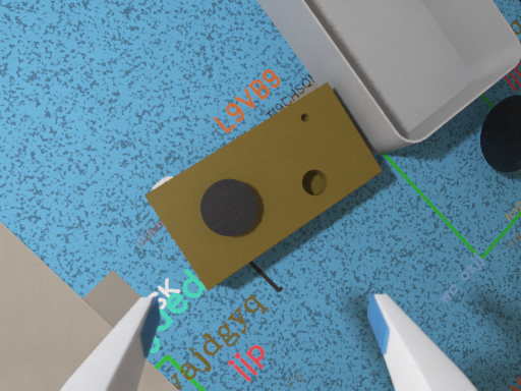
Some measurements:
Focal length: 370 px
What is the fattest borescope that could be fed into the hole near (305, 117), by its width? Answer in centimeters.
0.7 centimeters
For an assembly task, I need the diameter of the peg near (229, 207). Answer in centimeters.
4.2 centimeters
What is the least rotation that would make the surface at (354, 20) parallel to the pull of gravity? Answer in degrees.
90 deg
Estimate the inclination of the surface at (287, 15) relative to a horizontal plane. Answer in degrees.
90 deg
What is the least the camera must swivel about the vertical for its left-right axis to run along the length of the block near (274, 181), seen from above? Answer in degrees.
33 deg
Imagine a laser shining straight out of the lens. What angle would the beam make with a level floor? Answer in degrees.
81 deg
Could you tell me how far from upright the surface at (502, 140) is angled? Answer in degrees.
0 deg
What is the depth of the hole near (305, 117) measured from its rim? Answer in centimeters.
0.5 centimeters
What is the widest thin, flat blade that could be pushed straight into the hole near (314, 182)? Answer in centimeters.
2.0 centimeters
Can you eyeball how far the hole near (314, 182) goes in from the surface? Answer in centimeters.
1.4 centimeters
